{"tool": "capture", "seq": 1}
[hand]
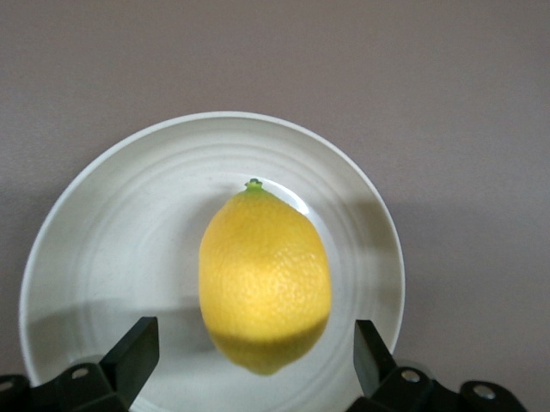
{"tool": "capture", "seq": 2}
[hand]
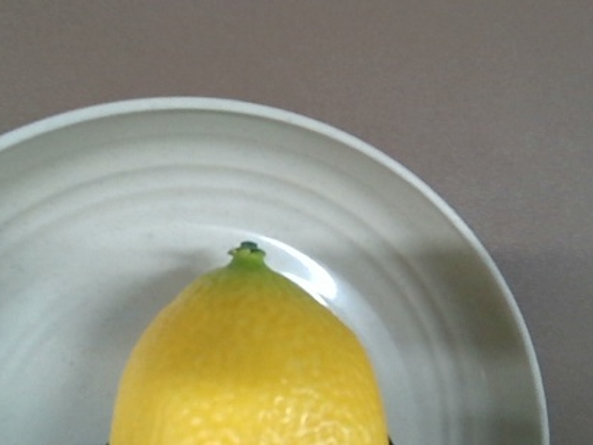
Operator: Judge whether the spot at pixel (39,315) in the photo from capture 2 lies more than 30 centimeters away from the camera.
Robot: no
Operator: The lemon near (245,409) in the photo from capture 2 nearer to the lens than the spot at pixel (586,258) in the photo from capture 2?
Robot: yes
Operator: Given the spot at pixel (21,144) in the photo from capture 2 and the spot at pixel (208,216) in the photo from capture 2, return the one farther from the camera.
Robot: the spot at pixel (208,216) in the photo from capture 2
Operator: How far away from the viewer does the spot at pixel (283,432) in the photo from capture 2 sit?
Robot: 10.2 centimeters
